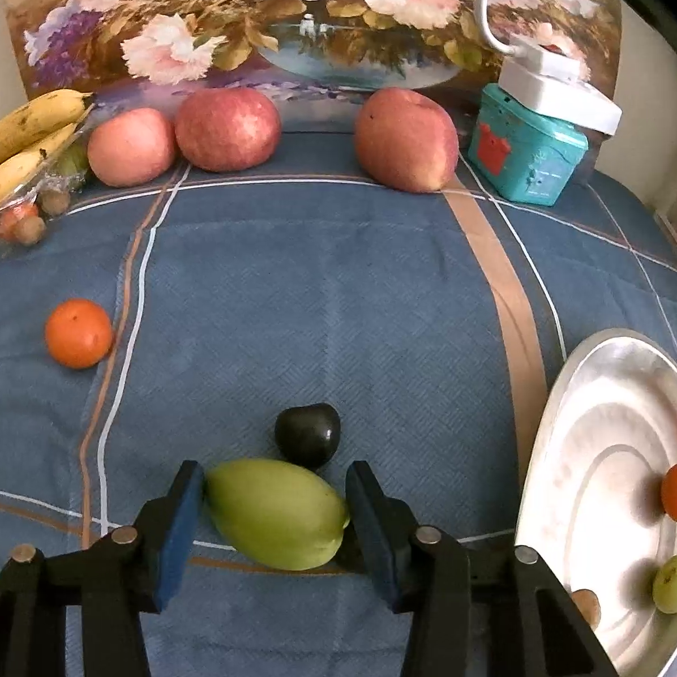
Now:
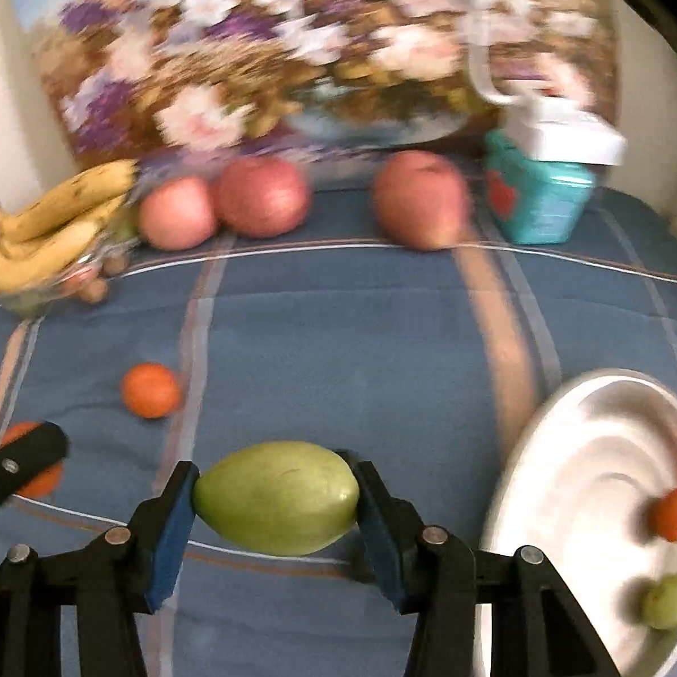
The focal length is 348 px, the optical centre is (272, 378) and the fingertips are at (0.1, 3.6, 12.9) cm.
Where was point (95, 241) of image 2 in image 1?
[35, 172]
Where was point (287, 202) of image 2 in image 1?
[255, 132]
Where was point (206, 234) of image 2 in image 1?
[161, 167]
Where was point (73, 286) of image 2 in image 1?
[7, 223]
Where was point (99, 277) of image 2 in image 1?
[36, 212]
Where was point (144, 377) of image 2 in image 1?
[68, 317]
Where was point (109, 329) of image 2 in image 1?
[41, 270]
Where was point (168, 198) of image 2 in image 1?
[121, 127]
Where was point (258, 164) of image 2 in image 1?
[225, 91]
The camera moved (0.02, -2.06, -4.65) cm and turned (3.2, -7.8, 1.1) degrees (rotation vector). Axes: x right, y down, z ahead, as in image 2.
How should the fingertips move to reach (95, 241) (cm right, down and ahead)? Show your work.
In image 1: (35, 172)
Lens distortion: too large to triangulate
Estimated depth ≈ 25.1 cm
Right of the camera ≈ -15.1 cm
Down from the camera ≈ -11.6 cm
From the fingertips = (right, down, depth) − fingertips = (-15.1, -11.6, 25.1) − (0.1, 3.6, 12.9) = (-15.2, -15.2, 12.2) cm
Would closing now pinch that exact spot? no
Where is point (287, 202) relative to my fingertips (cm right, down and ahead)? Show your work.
In image 1: (255, 132)
Lens distortion: too large to triangulate
Estimated depth ≈ 25.0 cm
Right of the camera ≈ 1.2 cm
Down from the camera ≈ -13.9 cm
From the fingertips = (right, down, depth) − fingertips = (1.2, -13.9, 25.0) − (0.1, 3.6, 12.9) = (1.1, -17.5, 12.1) cm
Would closing now pinch that exact spot? no
